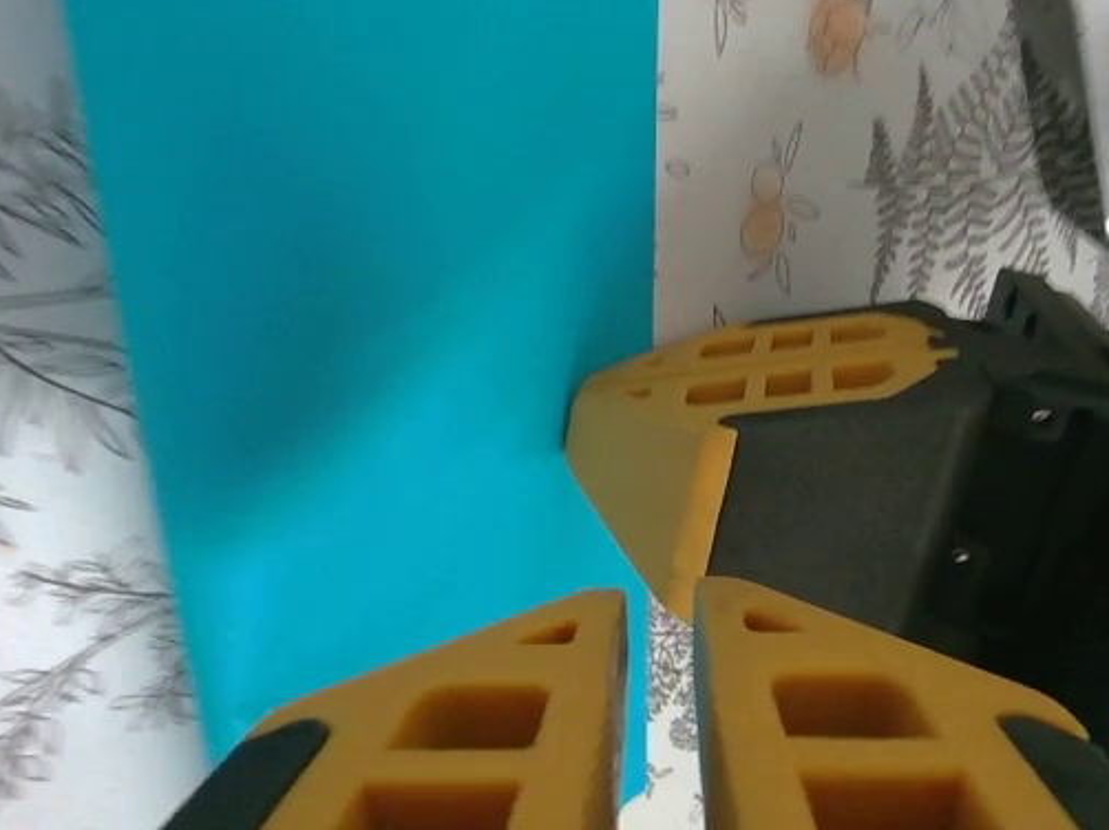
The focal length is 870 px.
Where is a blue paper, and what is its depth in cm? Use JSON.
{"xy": [365, 34], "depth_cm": 11.6}
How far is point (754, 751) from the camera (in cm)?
5.9
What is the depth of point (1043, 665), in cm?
12.7
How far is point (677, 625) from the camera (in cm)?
19.7
